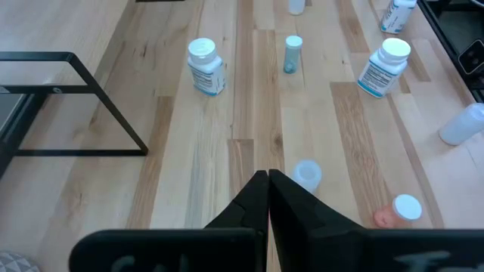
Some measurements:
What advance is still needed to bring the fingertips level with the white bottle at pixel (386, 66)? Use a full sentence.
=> Depth-wise, along the approach, the white bottle at pixel (386, 66) lies in front of the fingers by 0.274 metres.
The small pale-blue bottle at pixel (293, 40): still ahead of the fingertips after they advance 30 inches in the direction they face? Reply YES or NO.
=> NO
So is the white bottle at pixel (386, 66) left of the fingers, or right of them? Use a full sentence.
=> To center on the white bottle at pixel (386, 66), the arm must translate right.
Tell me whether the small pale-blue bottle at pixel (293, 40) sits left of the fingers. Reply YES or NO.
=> NO
